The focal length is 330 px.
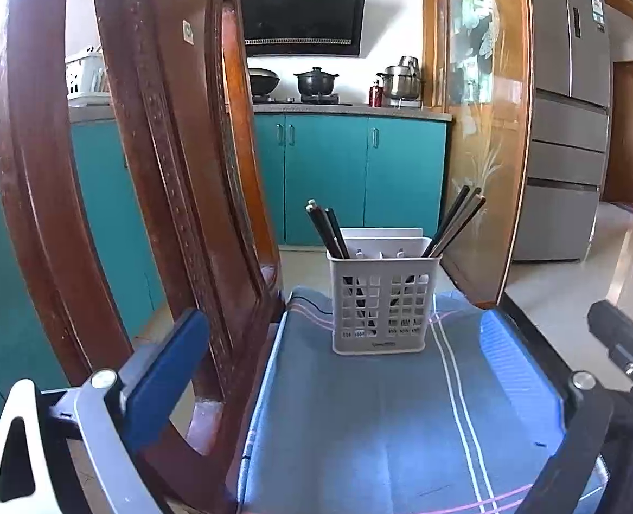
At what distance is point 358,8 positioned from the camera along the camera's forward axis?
4.976 ft

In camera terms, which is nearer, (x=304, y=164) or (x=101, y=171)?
(x=101, y=171)

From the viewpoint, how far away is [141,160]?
203 millimetres

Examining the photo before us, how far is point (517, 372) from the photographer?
84 mm

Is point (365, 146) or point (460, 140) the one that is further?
point (365, 146)

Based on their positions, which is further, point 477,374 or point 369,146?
point 369,146

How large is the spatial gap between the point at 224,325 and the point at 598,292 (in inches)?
75.15

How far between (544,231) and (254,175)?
69.17 inches

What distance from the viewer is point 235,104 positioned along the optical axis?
16.36 inches

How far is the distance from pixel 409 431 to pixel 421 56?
219.3cm

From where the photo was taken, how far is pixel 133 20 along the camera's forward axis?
0.162 meters

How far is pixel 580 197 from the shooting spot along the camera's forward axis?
1466 mm

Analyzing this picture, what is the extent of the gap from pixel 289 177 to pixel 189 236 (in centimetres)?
147.7

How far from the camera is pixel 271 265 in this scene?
512 millimetres

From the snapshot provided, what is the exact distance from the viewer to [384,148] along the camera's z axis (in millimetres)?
1598

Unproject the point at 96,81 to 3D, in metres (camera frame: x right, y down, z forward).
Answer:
(-0.688, -0.501, 0.746)

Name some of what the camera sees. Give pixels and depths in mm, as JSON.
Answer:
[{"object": "grey plastic utensil basket", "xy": [383, 302], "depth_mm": 428}, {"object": "grey fridge", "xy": [569, 112], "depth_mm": 1293}, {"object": "blue cloth", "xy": [390, 437], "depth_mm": 325}]

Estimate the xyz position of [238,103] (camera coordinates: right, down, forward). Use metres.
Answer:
(-0.111, -0.207, 0.415)
